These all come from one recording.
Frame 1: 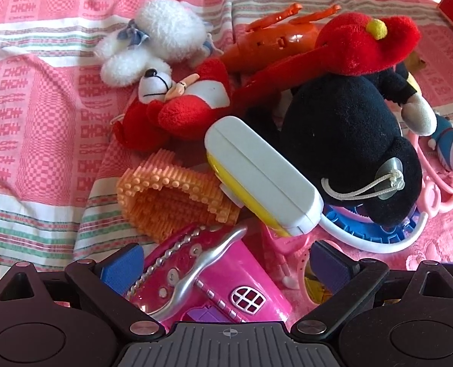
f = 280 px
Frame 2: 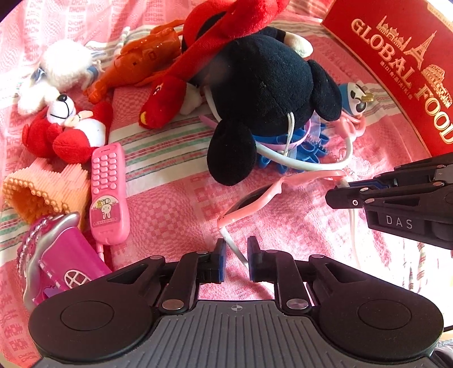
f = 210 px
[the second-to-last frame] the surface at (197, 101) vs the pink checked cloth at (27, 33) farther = pink checked cloth at (27, 33)
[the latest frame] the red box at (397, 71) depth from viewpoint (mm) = 274
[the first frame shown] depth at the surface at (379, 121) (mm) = 153
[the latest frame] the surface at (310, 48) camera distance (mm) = 164
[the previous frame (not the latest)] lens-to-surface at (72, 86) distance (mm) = 259
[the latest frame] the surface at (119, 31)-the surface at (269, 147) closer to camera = surface at (269, 147)
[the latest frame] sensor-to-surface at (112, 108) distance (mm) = 190
